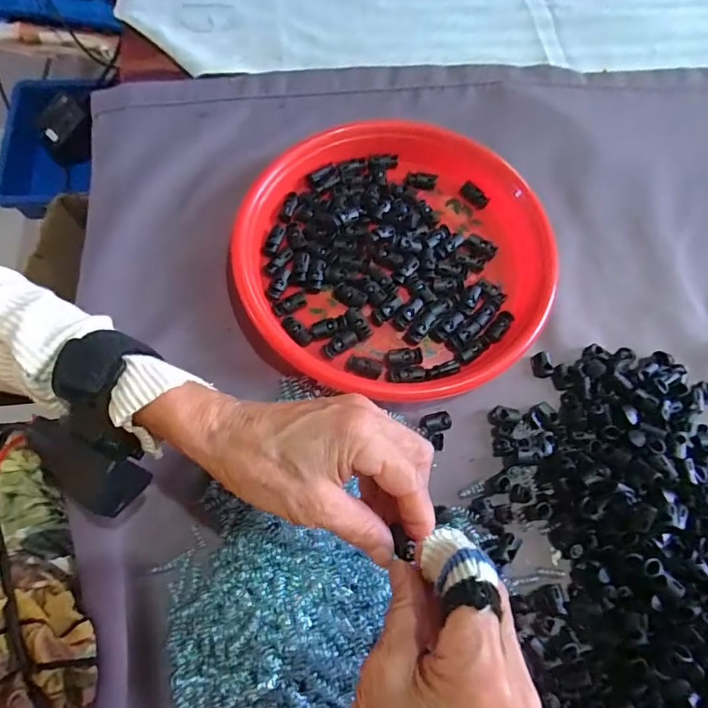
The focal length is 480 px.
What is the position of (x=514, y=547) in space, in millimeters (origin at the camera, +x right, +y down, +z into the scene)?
(112, 136, 330)

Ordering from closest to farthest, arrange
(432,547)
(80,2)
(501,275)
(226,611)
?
(432,547)
(226,611)
(501,275)
(80,2)

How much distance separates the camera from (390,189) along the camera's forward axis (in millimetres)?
438

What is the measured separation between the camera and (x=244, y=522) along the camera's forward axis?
319mm

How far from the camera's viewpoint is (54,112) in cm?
83.5

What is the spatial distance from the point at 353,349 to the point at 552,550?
208 mm

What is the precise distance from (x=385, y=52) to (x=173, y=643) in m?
0.558

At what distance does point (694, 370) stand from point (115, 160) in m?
0.537

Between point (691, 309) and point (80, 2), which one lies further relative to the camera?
point (80, 2)

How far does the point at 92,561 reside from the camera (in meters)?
0.291

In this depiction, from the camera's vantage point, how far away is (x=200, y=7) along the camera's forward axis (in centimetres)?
53.0

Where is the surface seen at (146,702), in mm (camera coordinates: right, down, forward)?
(-132, 223, 293)

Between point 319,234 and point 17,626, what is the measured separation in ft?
1.105

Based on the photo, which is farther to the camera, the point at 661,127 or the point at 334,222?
the point at 661,127

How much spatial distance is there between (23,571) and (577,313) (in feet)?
1.443

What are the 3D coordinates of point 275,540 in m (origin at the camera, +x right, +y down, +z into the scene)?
(-0.051, 0.121, 0.304)

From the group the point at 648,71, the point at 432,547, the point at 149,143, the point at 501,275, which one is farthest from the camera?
the point at 648,71

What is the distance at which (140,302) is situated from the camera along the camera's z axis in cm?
41.3

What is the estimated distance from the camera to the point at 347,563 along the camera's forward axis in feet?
0.982

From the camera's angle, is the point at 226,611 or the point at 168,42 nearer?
the point at 226,611

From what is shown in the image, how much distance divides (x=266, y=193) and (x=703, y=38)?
0.515 m

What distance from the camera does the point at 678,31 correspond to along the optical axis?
0.547m

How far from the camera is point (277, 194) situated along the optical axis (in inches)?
16.75
